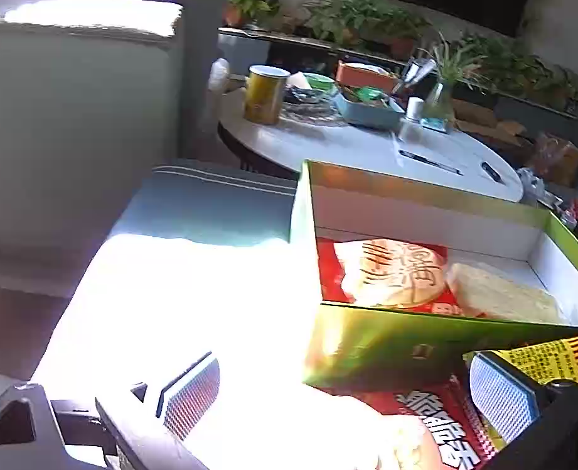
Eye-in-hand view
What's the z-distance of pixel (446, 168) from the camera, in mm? 976
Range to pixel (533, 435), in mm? 71
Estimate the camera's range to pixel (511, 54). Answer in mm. 2384
